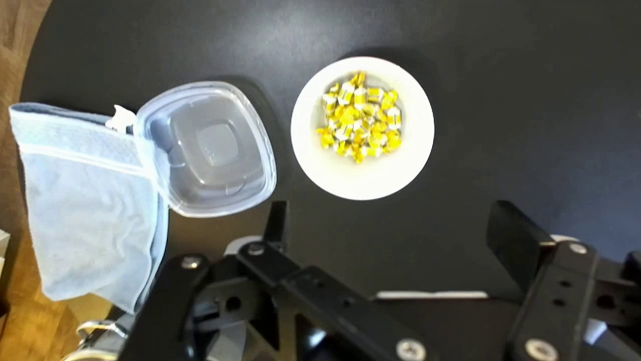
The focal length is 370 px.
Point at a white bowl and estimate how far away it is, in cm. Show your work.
Location: (368, 181)
Edges: (291, 128), (433, 128)
Apparent span = 433 − 291 = 142 px
Real span ≈ 16.0 cm
Depth = focal length × real span ÷ apparent span = 370 × 16.0 ÷ 142 = 41.7 cm
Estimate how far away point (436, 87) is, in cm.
45.8
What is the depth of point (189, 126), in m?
0.517
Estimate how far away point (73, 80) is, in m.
0.516
